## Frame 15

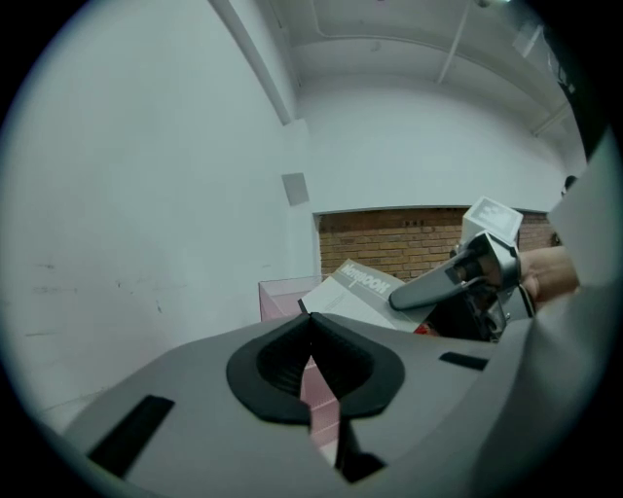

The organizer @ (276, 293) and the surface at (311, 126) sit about 1.279 m from each other.
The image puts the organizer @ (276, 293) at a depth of 0.417 m.
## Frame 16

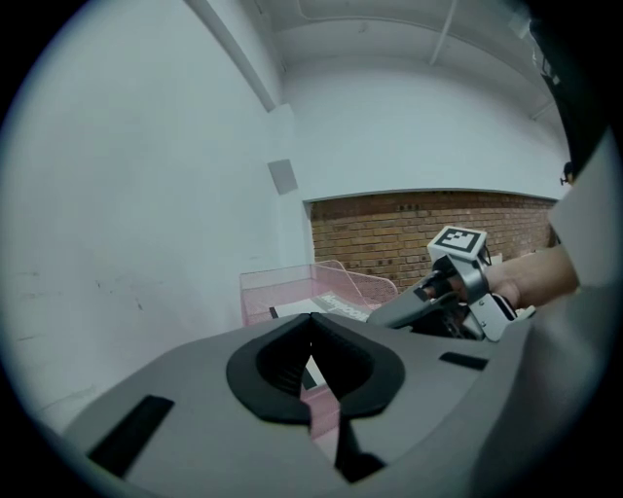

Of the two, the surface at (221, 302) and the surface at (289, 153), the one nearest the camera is the surface at (221, 302).
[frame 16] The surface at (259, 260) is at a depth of 0.660 m.
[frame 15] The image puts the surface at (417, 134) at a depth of 0.855 m.
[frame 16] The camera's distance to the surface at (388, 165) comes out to 0.837 m.
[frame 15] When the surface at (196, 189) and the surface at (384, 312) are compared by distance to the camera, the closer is the surface at (384, 312).
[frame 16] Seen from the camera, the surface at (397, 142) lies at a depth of 0.809 m.
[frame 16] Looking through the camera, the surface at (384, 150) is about 0.833 m away.
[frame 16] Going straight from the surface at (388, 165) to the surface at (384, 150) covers 0.120 m.
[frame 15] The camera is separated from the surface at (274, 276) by 0.714 m.
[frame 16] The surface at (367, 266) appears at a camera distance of 1.043 m.
